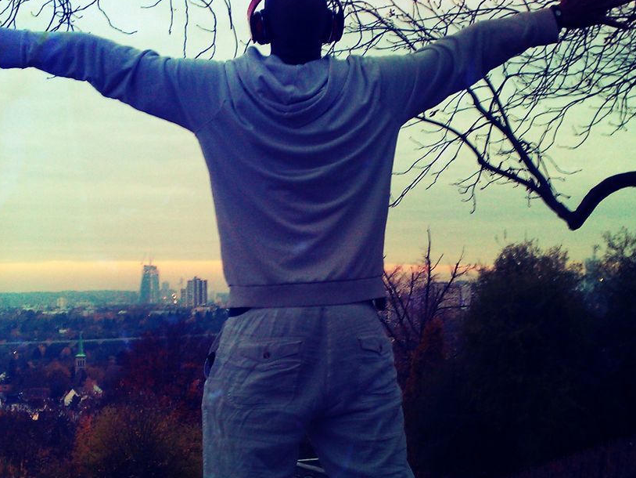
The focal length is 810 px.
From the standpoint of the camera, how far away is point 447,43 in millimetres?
1678

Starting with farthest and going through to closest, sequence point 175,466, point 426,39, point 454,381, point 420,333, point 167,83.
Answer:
point 454,381, point 420,333, point 175,466, point 426,39, point 167,83

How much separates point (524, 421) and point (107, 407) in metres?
9.97

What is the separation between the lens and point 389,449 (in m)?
1.48

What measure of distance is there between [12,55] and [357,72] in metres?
0.66

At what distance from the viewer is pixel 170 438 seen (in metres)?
6.55

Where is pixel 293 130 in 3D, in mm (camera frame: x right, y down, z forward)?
(-46, -202, 1512)

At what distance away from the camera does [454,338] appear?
597 inches

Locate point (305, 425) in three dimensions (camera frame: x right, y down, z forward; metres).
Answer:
(-0.02, 0.34, 1.47)

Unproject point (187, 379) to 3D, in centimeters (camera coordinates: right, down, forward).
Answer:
(-107, 115, 657)

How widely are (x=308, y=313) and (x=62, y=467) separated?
567cm

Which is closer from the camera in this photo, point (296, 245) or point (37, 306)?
point (296, 245)

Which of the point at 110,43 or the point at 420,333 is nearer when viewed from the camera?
the point at 110,43

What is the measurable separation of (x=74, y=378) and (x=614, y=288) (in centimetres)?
1006

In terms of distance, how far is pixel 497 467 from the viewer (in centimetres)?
1497

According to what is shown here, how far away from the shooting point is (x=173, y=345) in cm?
546

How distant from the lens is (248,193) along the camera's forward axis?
1500 millimetres

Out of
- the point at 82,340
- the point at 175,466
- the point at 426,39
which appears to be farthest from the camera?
the point at 175,466

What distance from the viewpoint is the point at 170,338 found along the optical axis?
5234 millimetres

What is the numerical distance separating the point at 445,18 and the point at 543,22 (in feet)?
5.64

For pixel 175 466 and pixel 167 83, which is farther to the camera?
pixel 175 466

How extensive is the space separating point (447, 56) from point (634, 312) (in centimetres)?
1275

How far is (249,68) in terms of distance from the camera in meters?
1.54
